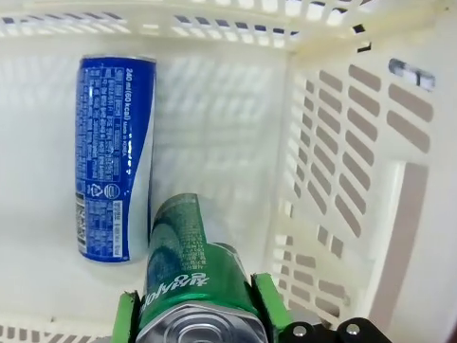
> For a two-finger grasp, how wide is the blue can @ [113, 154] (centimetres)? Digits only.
4.0
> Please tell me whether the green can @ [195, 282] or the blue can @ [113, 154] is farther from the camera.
blue can
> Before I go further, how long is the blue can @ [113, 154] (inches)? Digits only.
5.0
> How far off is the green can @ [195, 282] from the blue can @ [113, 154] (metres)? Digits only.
0.109
